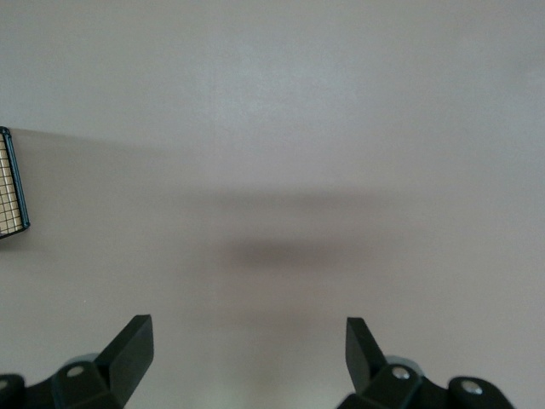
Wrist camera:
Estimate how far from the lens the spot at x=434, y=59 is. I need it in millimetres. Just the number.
464
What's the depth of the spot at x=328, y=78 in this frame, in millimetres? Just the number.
470
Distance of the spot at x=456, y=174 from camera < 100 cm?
Yes
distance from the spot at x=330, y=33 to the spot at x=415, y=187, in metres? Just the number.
0.256
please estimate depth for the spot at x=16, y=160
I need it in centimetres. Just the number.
50.0
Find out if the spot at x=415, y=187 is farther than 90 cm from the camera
No
